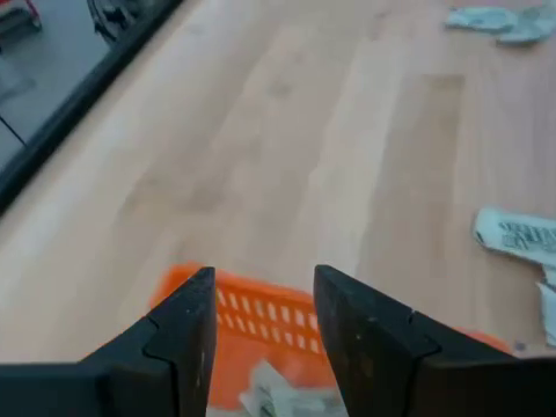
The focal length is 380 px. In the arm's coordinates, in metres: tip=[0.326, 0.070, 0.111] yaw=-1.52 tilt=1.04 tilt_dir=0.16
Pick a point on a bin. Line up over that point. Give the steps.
Bin: at (285, 393)
Spot straight below the gripper: (288, 379)
Offset right in the picture ≈ -0.001 m
Offset up in the picture ≈ -0.009 m
Picture right, in the arm's axes = (cos(yaw), sin(yaw)) = (cos(-1.52), sin(-1.52)) = (0.051, -0.999)
Picture up, in the arm's axes = (-sin(yaw), cos(yaw)) = (0.999, 0.051)
Move = offset right · picture right + offset up · picture up = -0.001 · (0.051, -0.999) + (-0.009) · (0.999, 0.051) = (-0.009, 0.001) m
Target = tip + move = (0.326, 0.070) + (-0.009, 0.001) = (0.317, 0.071) m
Length of the move = √((-0.009)² + 0.001²) = 0.009 m
Lined up to begin with (within 0.02 m)? 0.009 < 0.02, so yes
